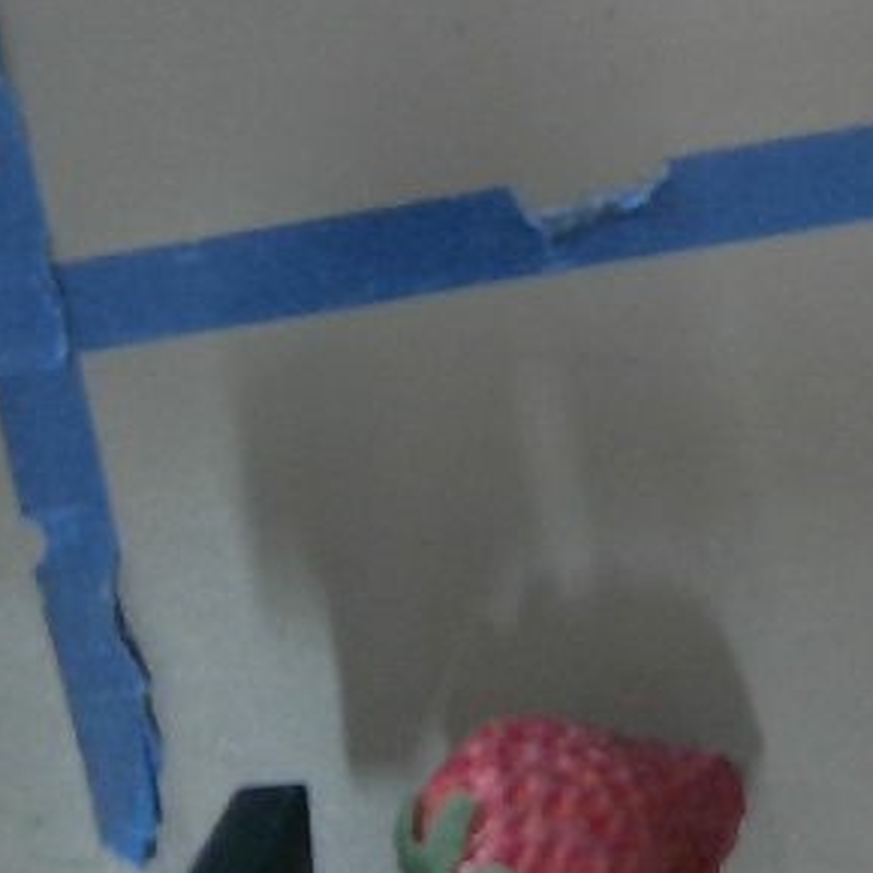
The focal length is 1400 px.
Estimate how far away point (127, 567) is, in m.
0.15
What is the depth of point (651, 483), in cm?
15.1
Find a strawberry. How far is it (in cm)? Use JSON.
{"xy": [564, 847], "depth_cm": 13.2}
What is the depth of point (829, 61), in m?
0.14
